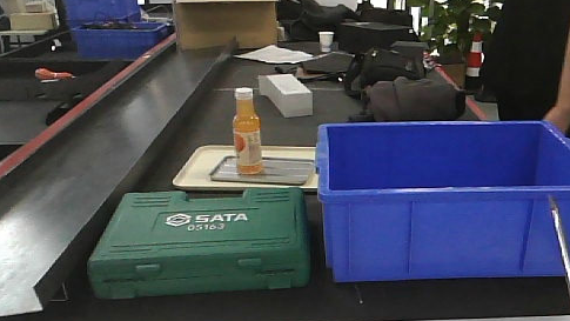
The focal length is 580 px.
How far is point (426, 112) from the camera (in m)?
1.590
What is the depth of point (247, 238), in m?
0.965
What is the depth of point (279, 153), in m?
1.506
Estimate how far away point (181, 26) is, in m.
2.633
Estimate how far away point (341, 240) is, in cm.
93.0
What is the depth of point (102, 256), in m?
0.924
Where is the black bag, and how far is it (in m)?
(397, 60), 2.149 m
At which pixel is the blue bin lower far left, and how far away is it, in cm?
(95, 41), 326.9 cm
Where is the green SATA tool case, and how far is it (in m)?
(155, 242), 0.953 m
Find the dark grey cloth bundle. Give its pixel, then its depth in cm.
(402, 98), 160.9 cm
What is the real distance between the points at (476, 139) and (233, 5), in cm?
186.4
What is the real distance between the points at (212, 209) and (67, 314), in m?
0.291
